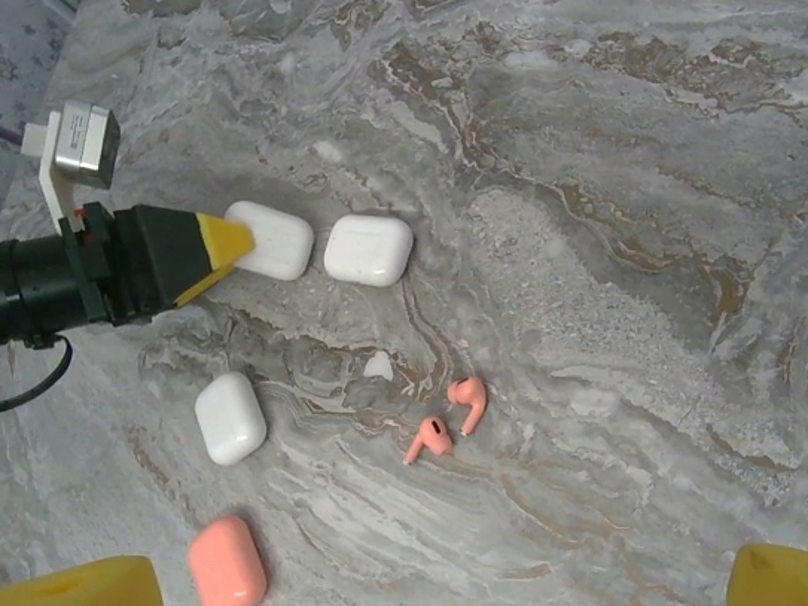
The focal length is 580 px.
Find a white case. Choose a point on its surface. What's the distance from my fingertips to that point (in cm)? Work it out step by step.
Where the fingertips would meet: at (445, 577), depth ≈ 9.4 cm
White case: at (280, 240), depth ≈ 39.9 cm
Ahead = object depth - fingertip depth = 39.9 - 9.4 = 30.5 cm
Right of the fingertips ≈ -11.0 cm
Down from the fingertips ≈ -11.5 cm
Distance = √(ahead² + right² + down²) = √(30.5² + (-11.0)² + (-11.5)²) = 34.4 cm
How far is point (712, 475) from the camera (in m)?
0.268
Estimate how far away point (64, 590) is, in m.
0.079
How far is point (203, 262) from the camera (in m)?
0.355
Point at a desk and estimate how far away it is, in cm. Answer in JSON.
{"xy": [676, 297], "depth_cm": 29.7}
